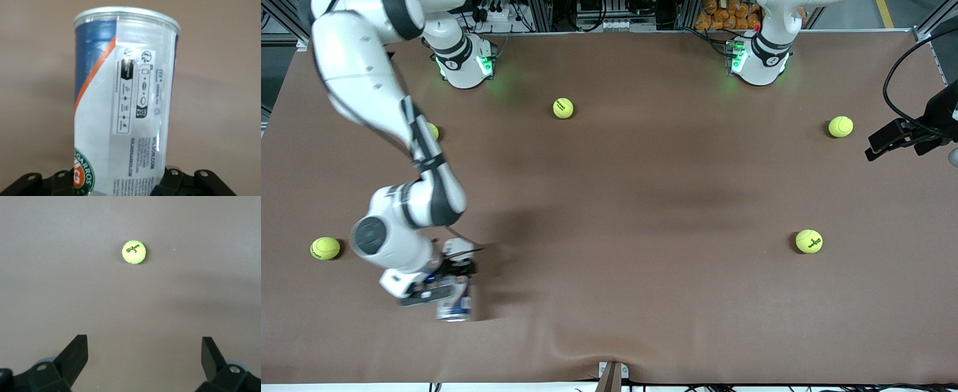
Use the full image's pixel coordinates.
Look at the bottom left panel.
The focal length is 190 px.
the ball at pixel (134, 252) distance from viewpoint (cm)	54.5
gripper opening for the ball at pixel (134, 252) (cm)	7.0
